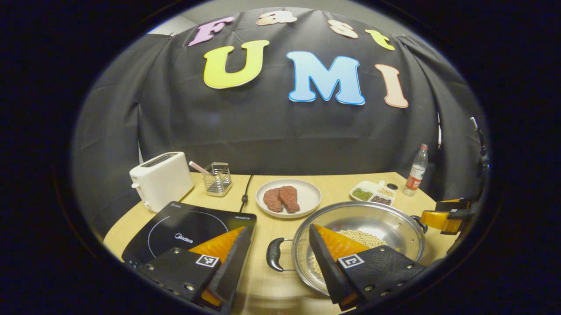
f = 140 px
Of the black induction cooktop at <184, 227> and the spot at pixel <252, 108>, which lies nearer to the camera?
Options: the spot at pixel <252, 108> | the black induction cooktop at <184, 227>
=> the black induction cooktop at <184, 227>
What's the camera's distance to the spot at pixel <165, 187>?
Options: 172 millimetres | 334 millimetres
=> 334 millimetres
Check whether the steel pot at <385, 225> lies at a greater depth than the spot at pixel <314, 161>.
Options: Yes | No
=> No
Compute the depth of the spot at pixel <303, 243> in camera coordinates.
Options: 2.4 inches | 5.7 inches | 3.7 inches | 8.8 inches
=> 8.8 inches
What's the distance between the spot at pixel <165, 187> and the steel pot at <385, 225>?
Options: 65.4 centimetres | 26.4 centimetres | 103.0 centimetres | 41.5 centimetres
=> 65.4 centimetres
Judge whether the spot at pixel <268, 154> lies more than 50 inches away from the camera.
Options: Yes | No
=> No
